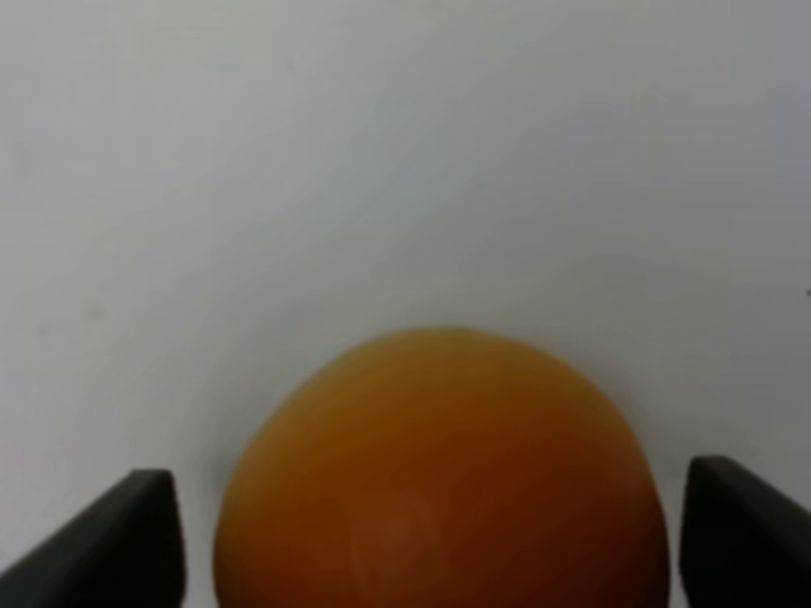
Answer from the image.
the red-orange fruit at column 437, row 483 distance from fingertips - 3 centimeters
